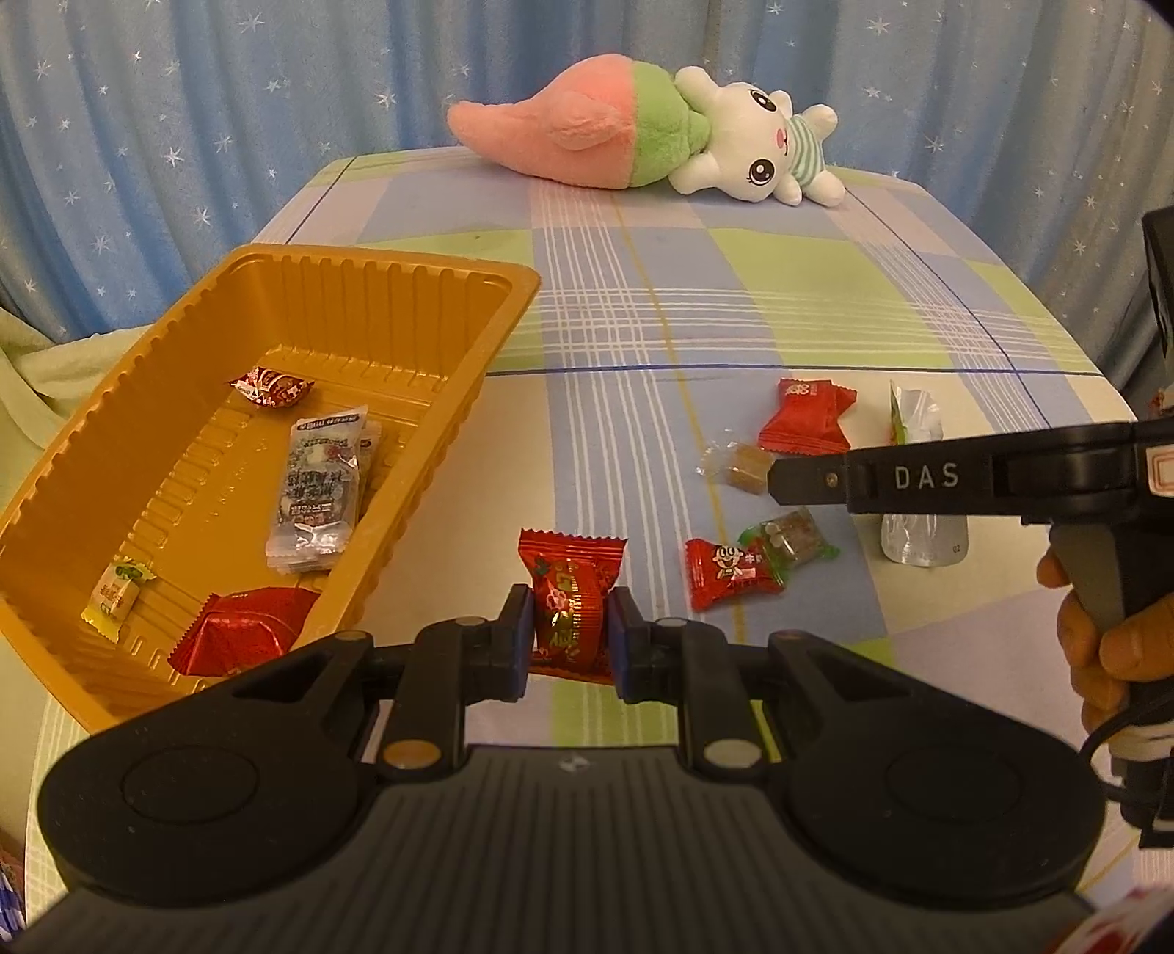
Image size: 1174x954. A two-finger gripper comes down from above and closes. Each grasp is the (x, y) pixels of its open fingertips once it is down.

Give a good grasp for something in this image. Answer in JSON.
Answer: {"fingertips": [[234, 404], [318, 399]]}

